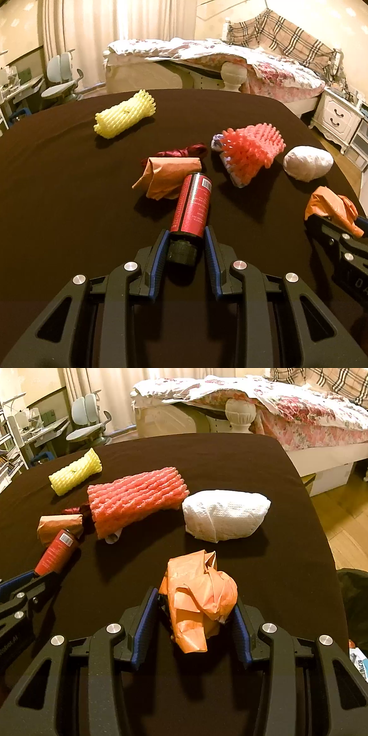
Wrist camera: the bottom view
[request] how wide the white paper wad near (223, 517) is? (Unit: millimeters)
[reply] Somewhere near 37 mm.
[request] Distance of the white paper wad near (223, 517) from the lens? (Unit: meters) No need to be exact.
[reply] It's about 0.13 m away.
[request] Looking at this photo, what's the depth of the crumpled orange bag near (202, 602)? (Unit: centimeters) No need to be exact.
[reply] It's 9 cm away.
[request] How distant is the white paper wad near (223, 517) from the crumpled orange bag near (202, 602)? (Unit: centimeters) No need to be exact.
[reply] About 7 cm.
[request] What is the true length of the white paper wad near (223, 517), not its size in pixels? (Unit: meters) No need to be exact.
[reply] close to 0.06 m
